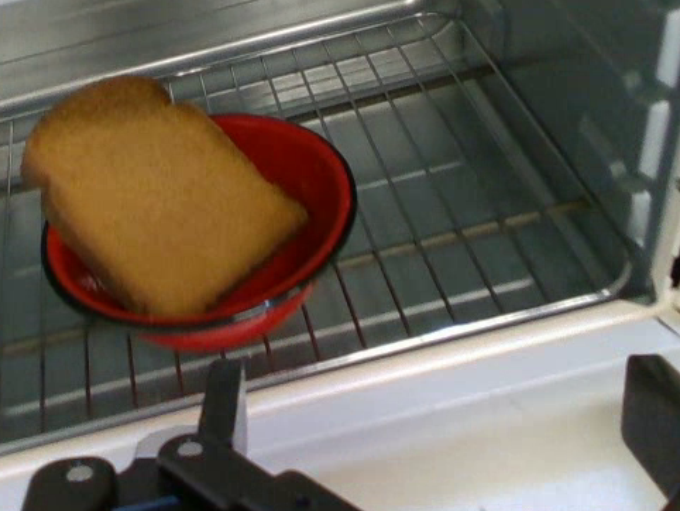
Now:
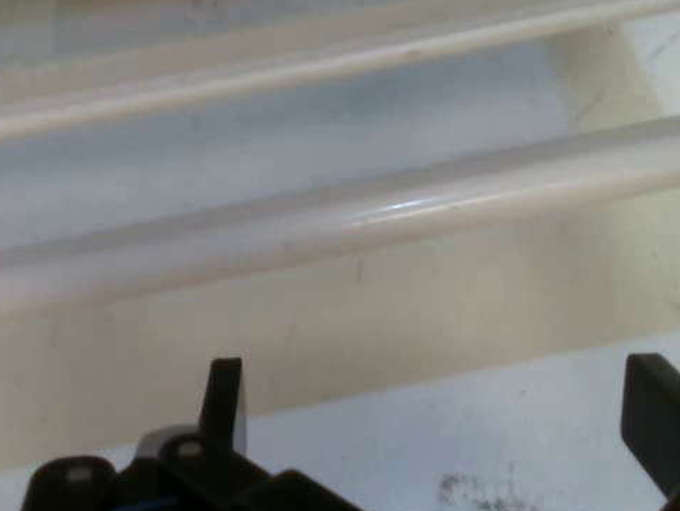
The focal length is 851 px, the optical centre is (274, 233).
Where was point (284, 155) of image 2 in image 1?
out of view
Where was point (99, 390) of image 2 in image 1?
out of view
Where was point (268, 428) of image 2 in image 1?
out of view
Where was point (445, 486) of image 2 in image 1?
out of view
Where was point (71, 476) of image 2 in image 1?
on the gripper
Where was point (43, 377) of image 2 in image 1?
out of view
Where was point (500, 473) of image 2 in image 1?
out of view
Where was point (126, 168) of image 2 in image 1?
out of view
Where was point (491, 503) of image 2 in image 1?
out of view
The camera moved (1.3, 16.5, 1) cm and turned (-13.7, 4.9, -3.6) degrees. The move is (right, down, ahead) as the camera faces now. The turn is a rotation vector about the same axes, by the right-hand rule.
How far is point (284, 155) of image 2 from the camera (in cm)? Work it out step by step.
Same point in image 1: out of view, so can't triangulate
Depth by eye ≈ 36.7 cm
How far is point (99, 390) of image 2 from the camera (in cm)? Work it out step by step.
Same point in image 1: out of view, so can't triangulate
Depth by eye ≈ 31.2 cm
